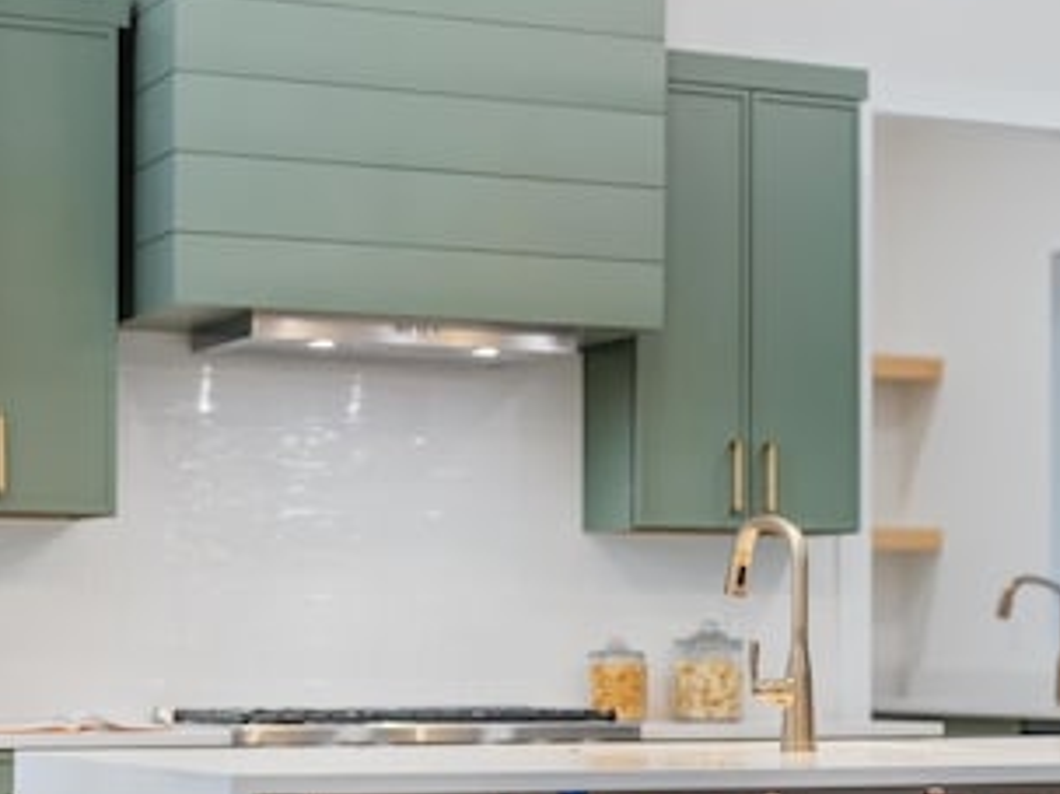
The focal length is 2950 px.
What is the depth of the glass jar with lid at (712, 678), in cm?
698.8
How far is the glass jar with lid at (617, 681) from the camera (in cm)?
688.7
